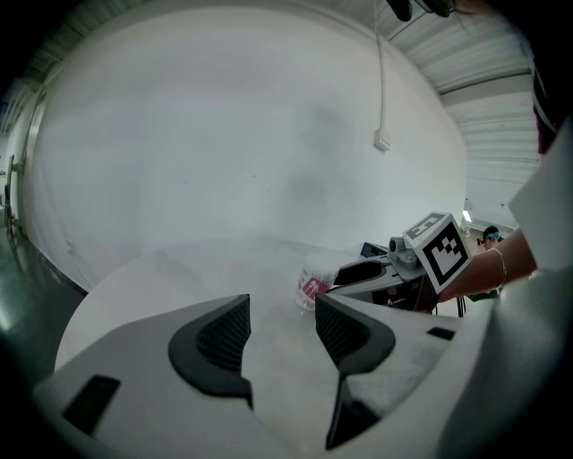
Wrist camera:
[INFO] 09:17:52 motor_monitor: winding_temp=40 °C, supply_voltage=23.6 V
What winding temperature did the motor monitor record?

40 °C

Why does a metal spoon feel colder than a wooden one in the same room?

Metal conducts heat away from your hand faster than wood does.

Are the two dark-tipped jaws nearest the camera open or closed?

Open

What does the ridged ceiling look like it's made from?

Corrugated metal

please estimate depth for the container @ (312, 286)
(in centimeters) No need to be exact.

18 cm

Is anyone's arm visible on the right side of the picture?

Yes, it is.

